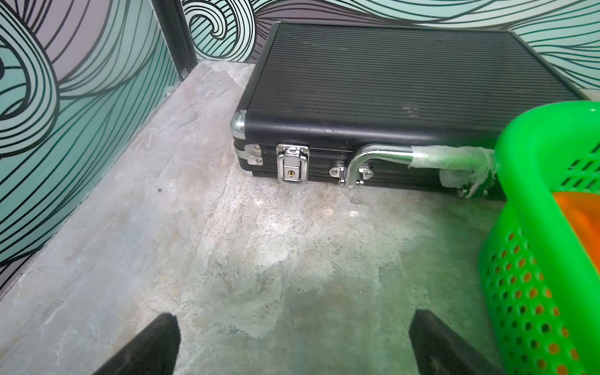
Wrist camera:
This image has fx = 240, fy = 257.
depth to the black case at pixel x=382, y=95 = 0.20 metres
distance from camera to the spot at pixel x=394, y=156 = 0.17 metres
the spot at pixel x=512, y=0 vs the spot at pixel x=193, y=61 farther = the spot at pixel x=193, y=61
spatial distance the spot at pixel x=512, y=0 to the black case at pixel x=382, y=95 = 0.25 metres
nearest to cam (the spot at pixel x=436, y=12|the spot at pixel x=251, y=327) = the spot at pixel x=251, y=327
